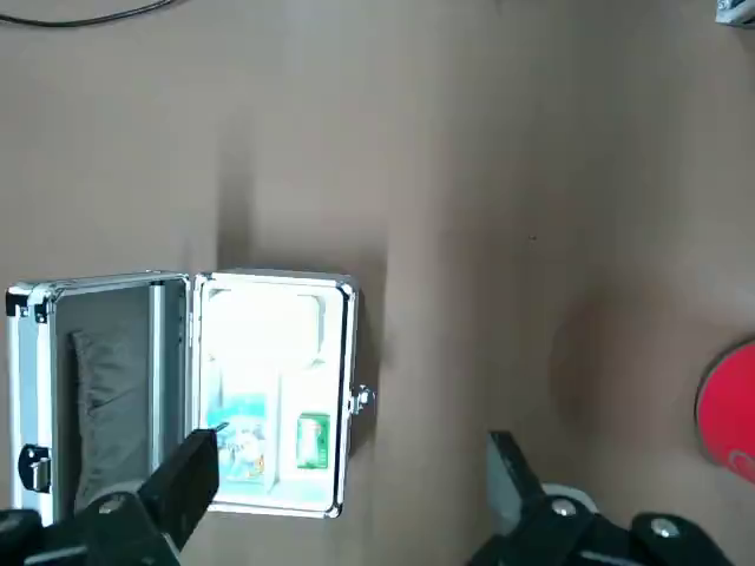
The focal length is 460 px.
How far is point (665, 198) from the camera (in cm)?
56.4
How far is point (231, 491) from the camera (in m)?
0.490
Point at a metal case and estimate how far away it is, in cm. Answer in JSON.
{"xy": [284, 400], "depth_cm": 49.7}
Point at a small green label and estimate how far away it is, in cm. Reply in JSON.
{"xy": [313, 430], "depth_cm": 49.5}
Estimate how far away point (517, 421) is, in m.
0.592
